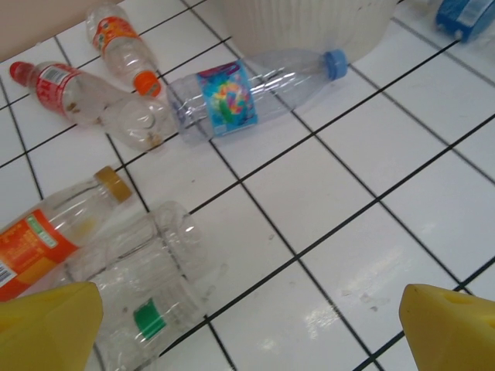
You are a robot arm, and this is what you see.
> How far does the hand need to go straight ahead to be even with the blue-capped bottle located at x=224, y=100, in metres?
0.238 metres
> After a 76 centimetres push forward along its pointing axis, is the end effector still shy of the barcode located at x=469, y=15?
No
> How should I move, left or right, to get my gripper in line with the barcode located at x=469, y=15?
Right
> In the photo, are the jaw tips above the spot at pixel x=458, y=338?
Yes
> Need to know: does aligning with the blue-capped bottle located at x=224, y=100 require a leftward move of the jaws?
Yes
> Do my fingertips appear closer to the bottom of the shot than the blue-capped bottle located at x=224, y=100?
Yes
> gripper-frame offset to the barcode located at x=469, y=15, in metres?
0.243 metres to the right, then 0.094 metres up, then 0.317 metres forward
